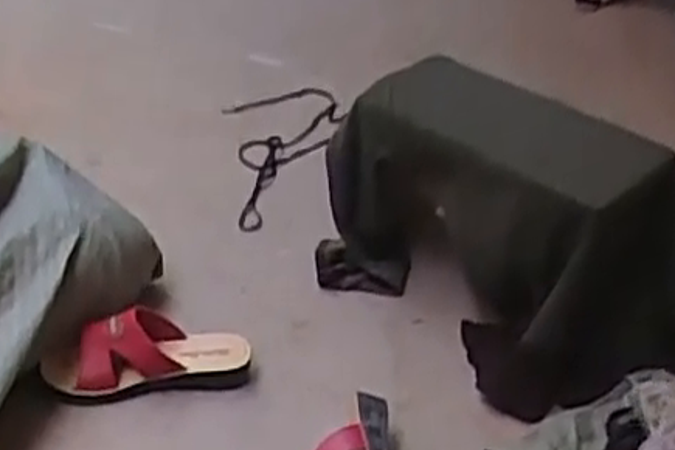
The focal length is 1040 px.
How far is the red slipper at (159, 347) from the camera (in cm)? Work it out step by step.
Opposite edges: (40, 365), (249, 344)
Real span across the view: about 24.3 cm
Span in the image = sqrt((249 - 40)^2 + (365 - 344)^2) = 210 px
Depth = focal length * real span / span in the image = 1040 * 24.3 / 210 = 120.3 cm
